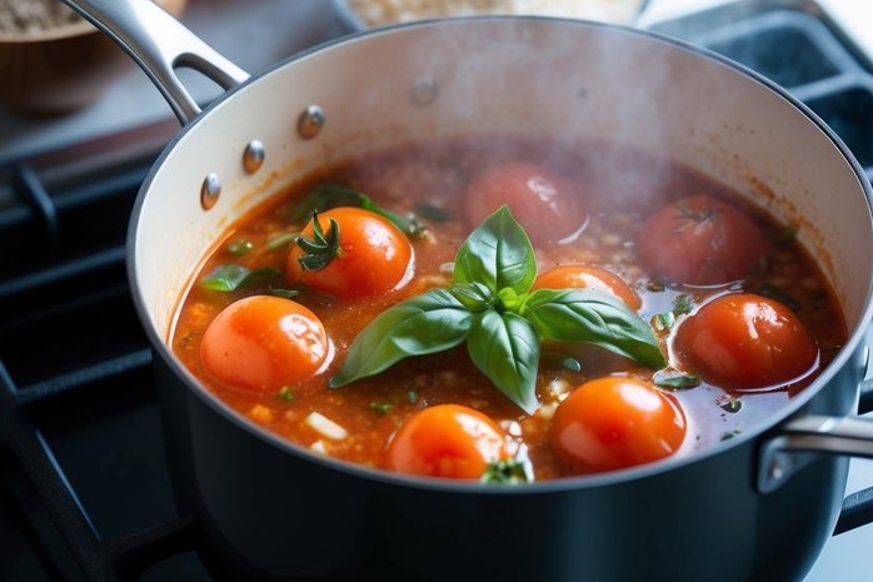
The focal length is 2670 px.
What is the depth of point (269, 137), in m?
0.809
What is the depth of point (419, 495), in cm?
65.2
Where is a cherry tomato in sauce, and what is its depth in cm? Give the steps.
Position in the image: (746, 343)
Endpoints: (674, 334), (818, 352)
Size in pixels = sqrt((818 - 674)^2 + (352 - 334)^2) = 145 px
Actual size ≈ 4.1 cm
Depth = focal length * actual size / size in pixels = 2670 * 4.1 / 145 = 75.5 cm
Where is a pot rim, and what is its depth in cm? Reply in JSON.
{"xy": [564, 483], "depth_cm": 65.0}
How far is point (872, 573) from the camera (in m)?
0.773
